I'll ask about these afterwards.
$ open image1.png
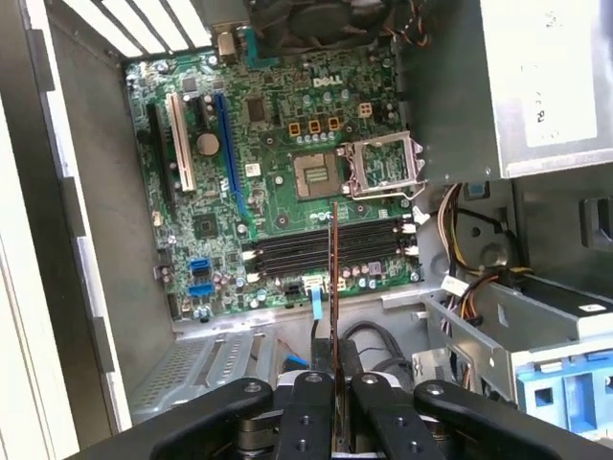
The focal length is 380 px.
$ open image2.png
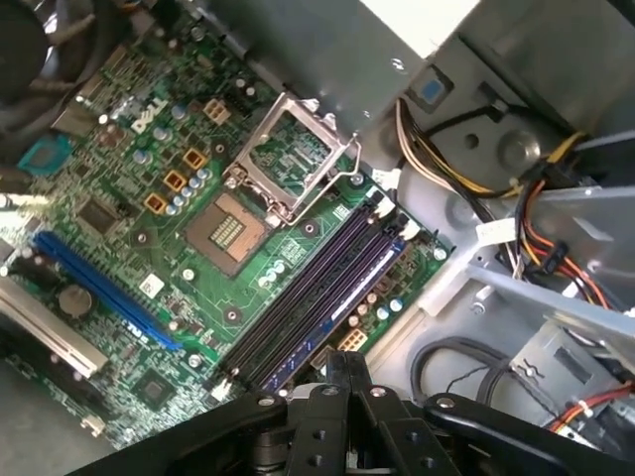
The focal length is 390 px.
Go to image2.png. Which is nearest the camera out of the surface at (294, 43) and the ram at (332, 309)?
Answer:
the surface at (294, 43)
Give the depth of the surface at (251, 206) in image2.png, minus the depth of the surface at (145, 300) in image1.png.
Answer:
-7.0 cm
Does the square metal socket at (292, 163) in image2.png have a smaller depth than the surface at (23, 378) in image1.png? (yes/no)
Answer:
yes
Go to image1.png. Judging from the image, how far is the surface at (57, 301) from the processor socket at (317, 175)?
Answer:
23.1 cm
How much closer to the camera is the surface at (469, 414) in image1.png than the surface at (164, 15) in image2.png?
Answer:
13.5 cm
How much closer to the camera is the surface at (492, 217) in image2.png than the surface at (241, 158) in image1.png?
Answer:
10.4 cm
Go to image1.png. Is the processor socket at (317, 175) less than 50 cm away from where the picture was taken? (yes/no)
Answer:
yes
